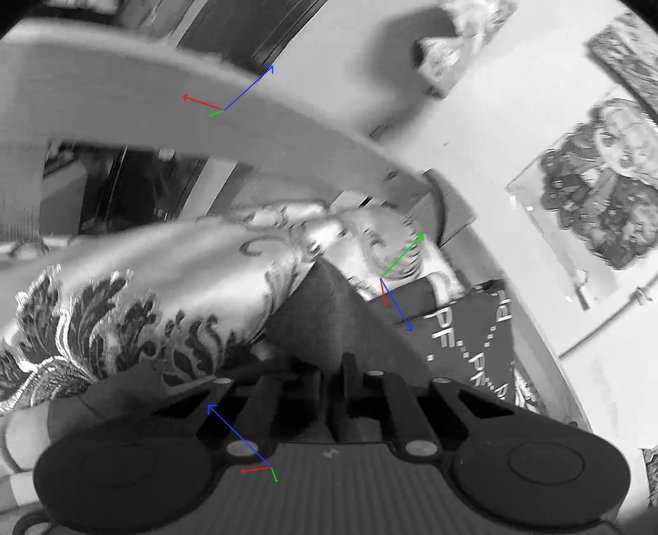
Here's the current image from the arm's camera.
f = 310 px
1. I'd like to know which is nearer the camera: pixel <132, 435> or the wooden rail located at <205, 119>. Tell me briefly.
Pixel <132, 435>, by the look of it.
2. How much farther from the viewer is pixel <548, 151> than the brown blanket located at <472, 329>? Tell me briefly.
About 4.7 inches.
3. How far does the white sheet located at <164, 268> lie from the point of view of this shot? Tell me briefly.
It's 5.0 inches away.
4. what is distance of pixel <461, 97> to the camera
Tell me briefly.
I'd estimate 17.7 inches.
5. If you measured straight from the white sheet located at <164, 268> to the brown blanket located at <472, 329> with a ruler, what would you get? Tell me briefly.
They're about 9.9 inches apart.
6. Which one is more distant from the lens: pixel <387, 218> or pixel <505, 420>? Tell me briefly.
Pixel <387, 218> is further.
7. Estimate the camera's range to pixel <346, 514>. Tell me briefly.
I'd say 1.6 inches.
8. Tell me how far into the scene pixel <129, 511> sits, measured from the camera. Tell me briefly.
The depth is 1.3 inches.
